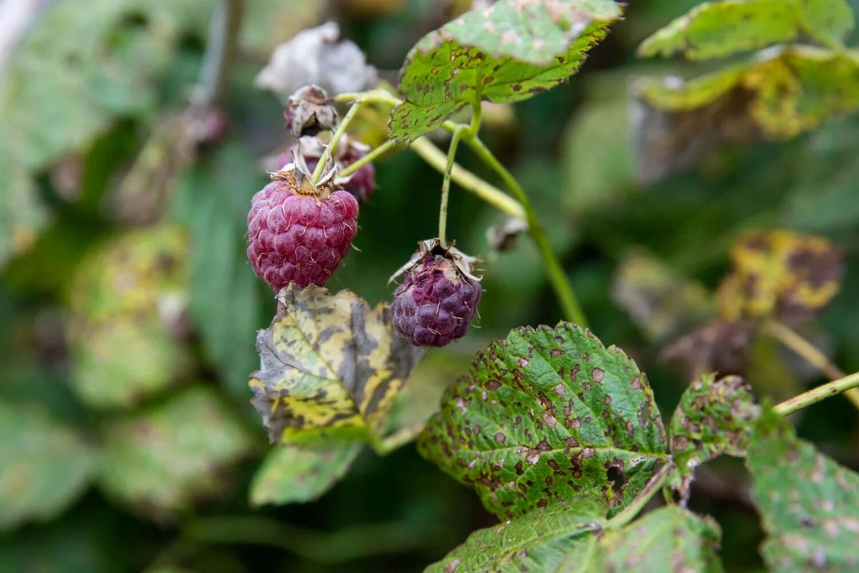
<question>Would the diseased leaf @ (549, 423) make it through a 60 millimeters-wide passage? True or false?</question>
<answer>true</answer>
<question>From where this photo was taken, how far away is the red raspberry @ (299, 230)? Tell me briefly.</question>
<answer>The camera depth at the red raspberry @ (299, 230) is 160 millimeters.</answer>
<question>Do you know how wide the red raspberry @ (299, 230) is? Tell me briefly.</question>
<answer>The red raspberry @ (299, 230) is roughly 19 millimeters across.</answer>
<question>How far should the jaws open to grab the yellowing leaf @ (329, 368)? Use a full sentence.</question>
<answer>The width across the yellowing leaf @ (329, 368) works out to 26 millimeters.</answer>
<question>Depth of the raspberry stem @ (534, 232) from the viewer? Use a full sentence.</question>
<answer>In camera coordinates, the raspberry stem @ (534, 232) has a depth of 197 millimeters.</answer>
<question>closest to cam between the yellowing leaf @ (329, 368) and the green leaf @ (223, 261)? Use a full sentence.</question>
<answer>Between the green leaf @ (223, 261) and the yellowing leaf @ (329, 368), the nearer to the camera turns out to be the yellowing leaf.</answer>
